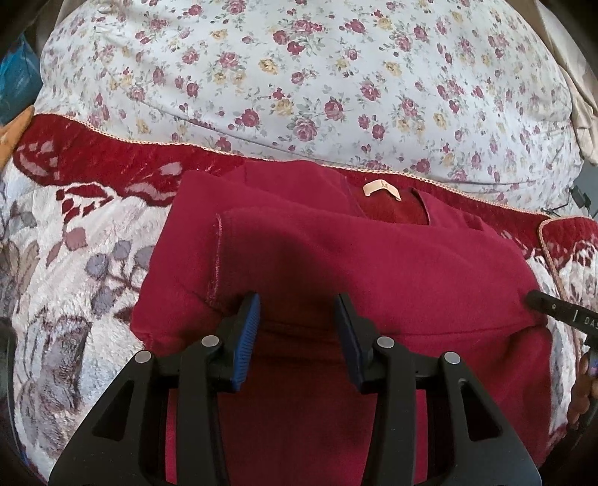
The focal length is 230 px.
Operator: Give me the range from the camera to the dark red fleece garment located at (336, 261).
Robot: 13.3 cm
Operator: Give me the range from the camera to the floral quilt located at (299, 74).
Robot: 23.7 cm
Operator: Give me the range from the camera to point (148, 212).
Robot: 18.1 cm
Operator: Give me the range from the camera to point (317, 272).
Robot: 12.7 cm
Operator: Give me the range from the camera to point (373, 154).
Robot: 29.2 cm
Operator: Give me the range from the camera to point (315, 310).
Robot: 12.1 cm
